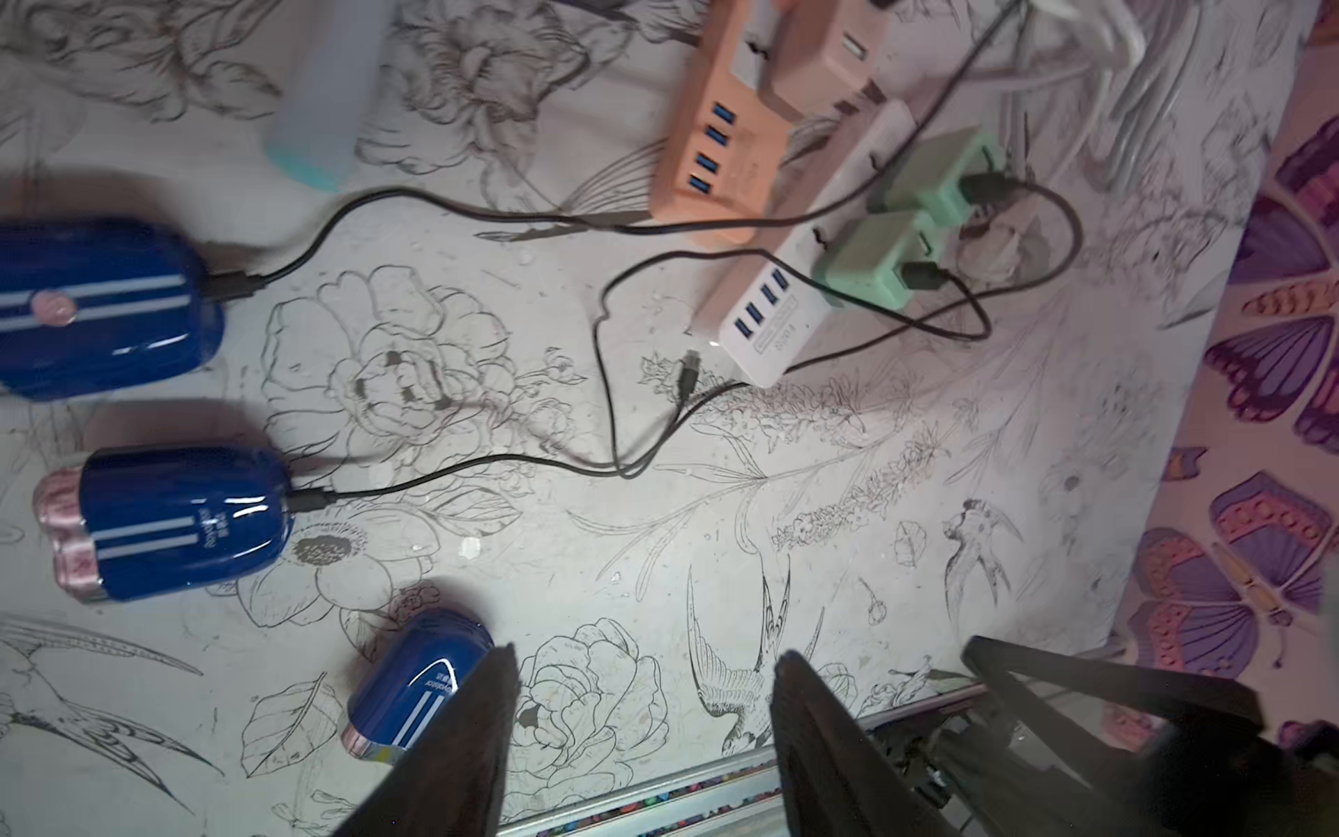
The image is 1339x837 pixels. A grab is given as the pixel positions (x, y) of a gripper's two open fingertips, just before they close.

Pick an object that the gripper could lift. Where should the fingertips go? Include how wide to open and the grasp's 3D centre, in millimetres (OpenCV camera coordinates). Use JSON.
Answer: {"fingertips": [[983, 293], [1010, 181]], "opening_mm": 72, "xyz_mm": [247, -114, 331]}

